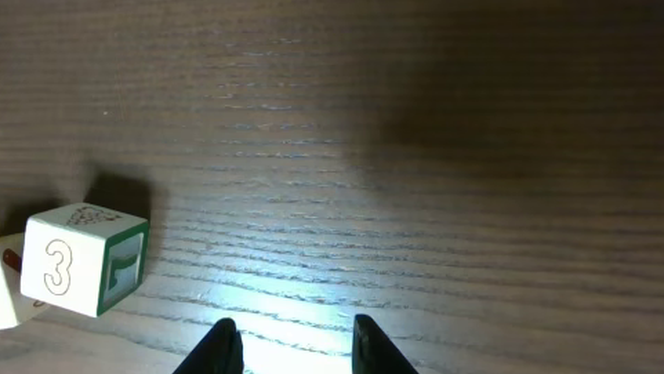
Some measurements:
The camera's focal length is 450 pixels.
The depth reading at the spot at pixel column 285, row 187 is 16 centimeters.
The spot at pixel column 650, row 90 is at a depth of 15 centimeters.
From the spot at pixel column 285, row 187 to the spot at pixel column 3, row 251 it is 10 centimeters.
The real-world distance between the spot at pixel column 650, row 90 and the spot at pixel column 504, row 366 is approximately 10 centimeters.
